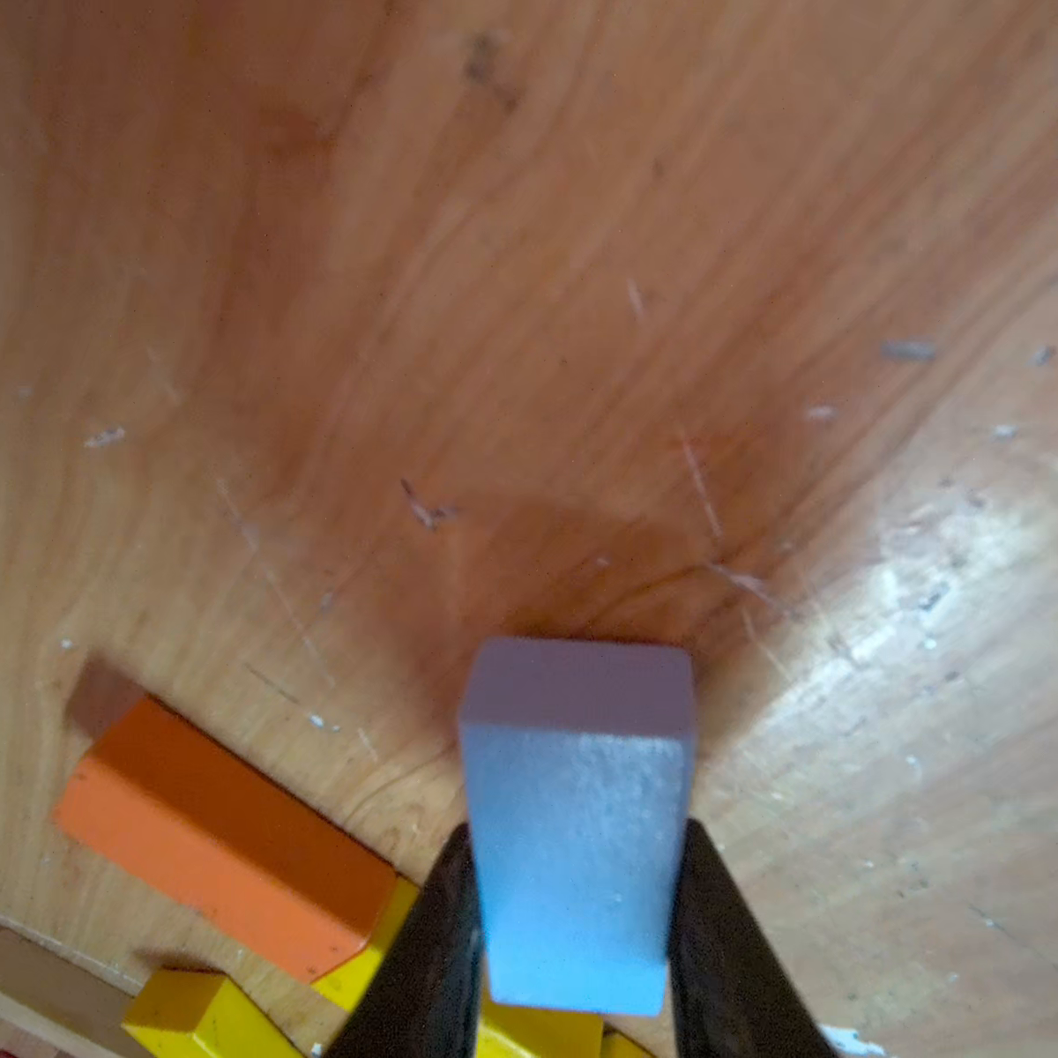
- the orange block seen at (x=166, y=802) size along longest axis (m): 0.060
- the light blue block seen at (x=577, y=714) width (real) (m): 0.028
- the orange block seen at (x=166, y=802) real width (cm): 3.1
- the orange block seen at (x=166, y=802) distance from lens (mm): 108
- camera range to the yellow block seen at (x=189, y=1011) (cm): 17.1
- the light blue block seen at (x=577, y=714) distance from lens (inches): 2.8
